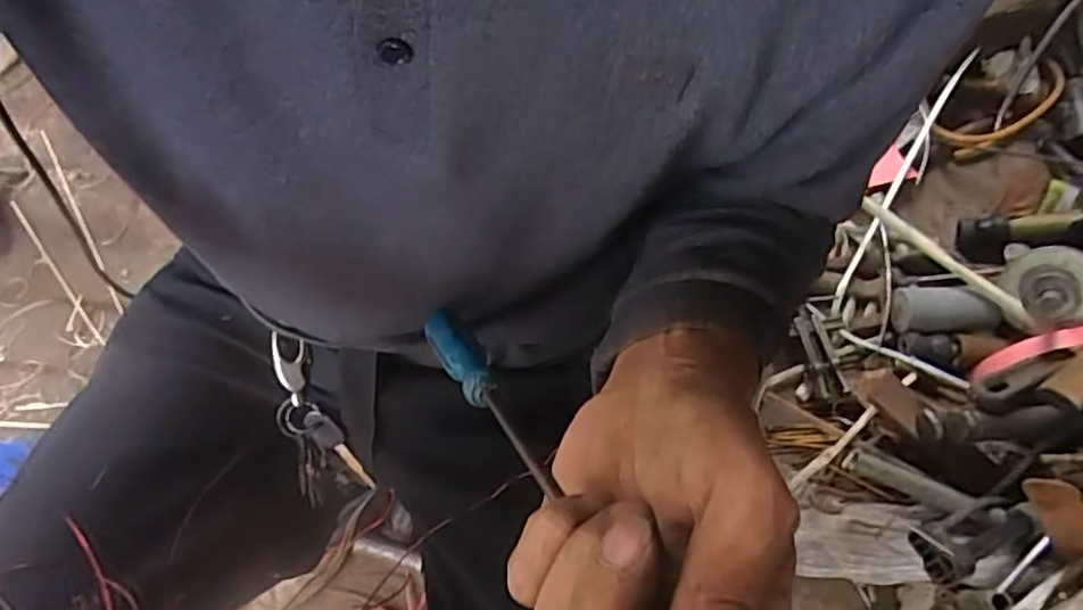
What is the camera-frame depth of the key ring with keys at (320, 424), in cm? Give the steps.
Opposite edges: (270, 333), (346, 485)
True size parallel to the image plane ~ 13.2 cm
Apparent size = sqrt((346 - 270)**2 + (485 - 333)**2) = 170 px
Focal length ~ 690 px
Distance = focal length * true size / apparent size = 690 * 13.2 / 170 = 53.6 cm
